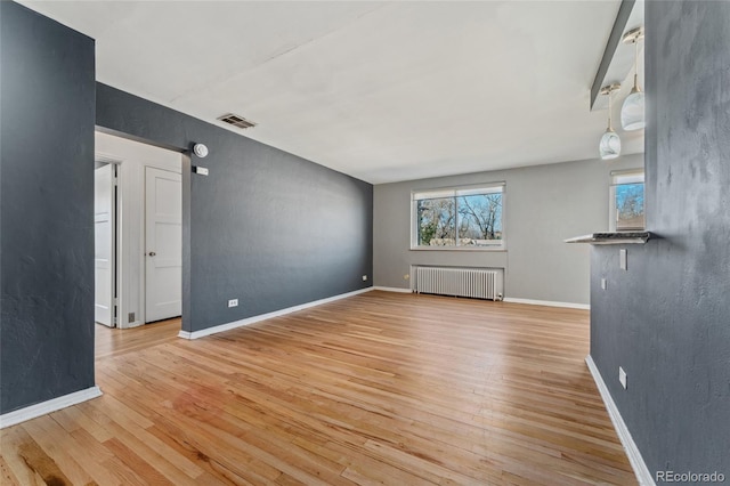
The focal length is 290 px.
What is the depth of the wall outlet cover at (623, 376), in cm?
177.0
